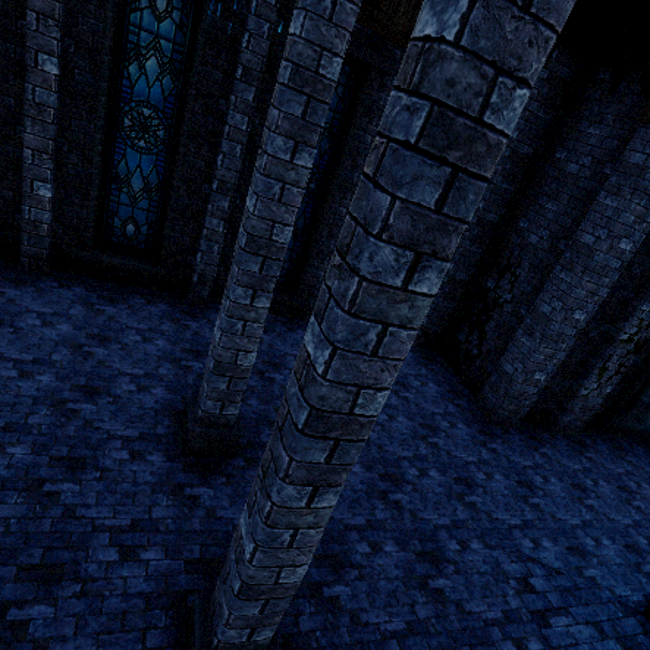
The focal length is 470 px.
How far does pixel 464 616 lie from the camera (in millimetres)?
5347

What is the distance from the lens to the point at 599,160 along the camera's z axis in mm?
9360

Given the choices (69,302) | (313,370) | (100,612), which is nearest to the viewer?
(313,370)

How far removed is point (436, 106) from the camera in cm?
208

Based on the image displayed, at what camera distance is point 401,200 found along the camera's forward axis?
2231 millimetres

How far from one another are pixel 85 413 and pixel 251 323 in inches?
110

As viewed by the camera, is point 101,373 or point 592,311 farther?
point 592,311

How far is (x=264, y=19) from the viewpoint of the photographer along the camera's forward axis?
8.56 m

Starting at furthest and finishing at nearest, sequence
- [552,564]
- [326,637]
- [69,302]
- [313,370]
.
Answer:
1. [69,302]
2. [552,564]
3. [326,637]
4. [313,370]

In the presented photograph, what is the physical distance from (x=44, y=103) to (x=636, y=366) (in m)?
13.0

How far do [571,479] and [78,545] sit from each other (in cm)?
890

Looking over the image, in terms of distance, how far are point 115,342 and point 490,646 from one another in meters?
7.28

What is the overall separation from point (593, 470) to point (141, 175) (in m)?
11.2

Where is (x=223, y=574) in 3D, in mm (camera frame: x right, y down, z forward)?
(-832, 2066, 3713)

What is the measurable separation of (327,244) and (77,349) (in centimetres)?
558

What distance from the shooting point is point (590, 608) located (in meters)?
6.12

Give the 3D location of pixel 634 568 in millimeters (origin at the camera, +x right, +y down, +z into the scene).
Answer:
(5284, 4154, 7207)

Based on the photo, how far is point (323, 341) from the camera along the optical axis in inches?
103

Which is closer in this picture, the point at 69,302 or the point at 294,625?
the point at 294,625

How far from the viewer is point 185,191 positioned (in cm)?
974

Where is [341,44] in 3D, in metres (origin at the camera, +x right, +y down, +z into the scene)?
(0.17, -2.54, 4.68)

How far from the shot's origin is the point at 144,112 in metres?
9.21
